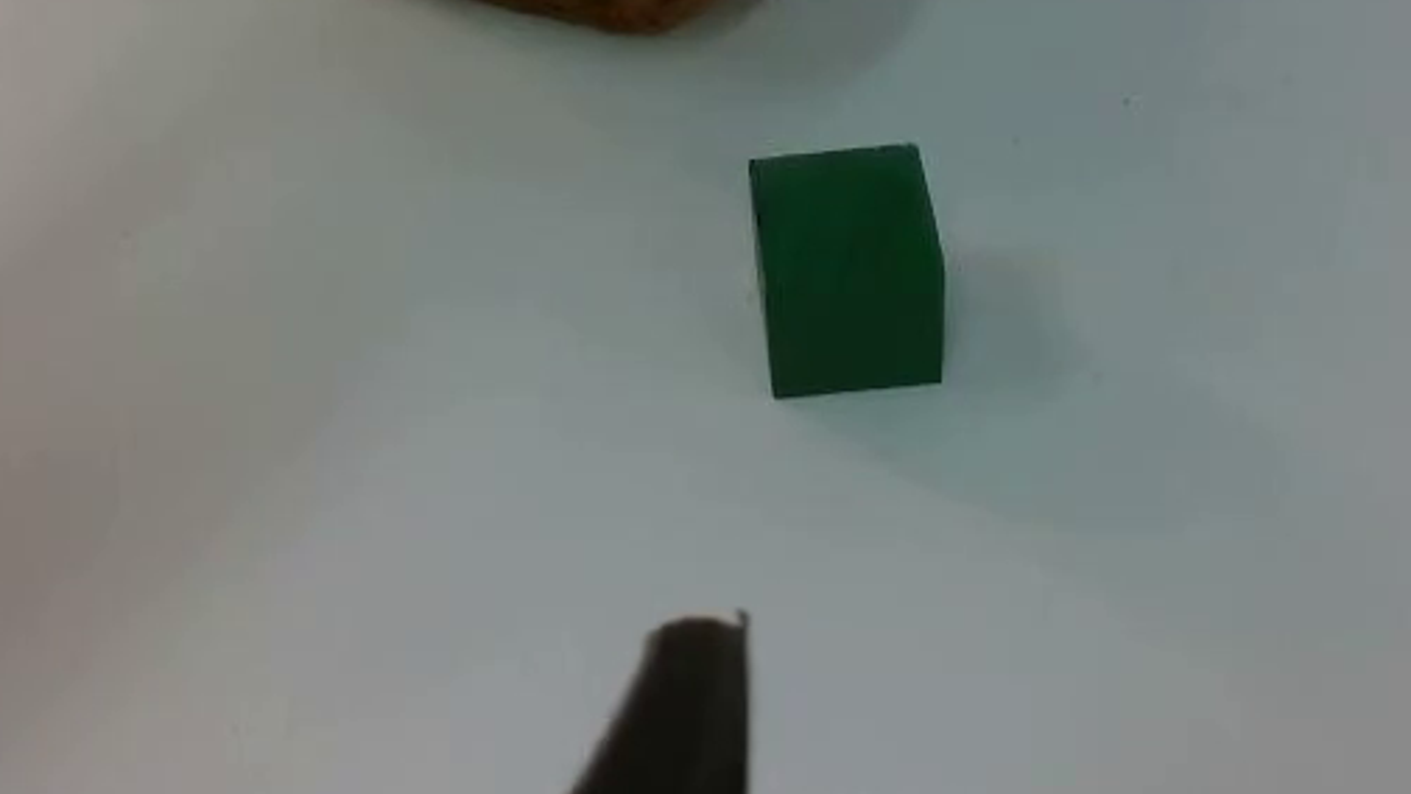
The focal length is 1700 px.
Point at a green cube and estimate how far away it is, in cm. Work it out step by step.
Pixel: (845, 219)
Endpoints: (840, 151), (862, 387)
Apparent span = sqrt((862 - 840)^2 + (387 - 151)^2) = 237 px
Real span ≈ 6.7 cm
Distance from the camera = focal length * real span / apparent span = 1700 * 6.7 / 237 = 48.1 cm
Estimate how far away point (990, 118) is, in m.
0.555
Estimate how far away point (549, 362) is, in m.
0.501
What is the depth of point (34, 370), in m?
0.510
